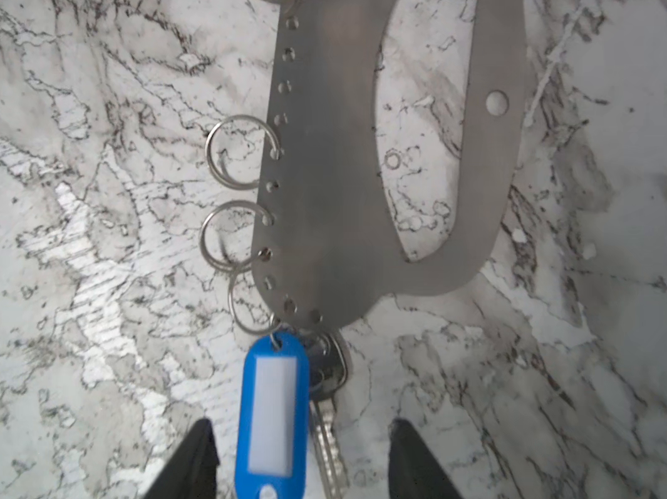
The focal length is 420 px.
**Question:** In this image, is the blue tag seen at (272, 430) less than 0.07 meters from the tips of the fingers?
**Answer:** yep

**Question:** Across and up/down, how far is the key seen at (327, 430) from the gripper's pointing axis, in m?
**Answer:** 0.009 meters to the right, 0.035 meters down

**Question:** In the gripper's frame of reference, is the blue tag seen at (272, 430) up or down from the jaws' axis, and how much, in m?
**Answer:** 0.025 meters down

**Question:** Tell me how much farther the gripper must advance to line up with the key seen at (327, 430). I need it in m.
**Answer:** 0.030 meters

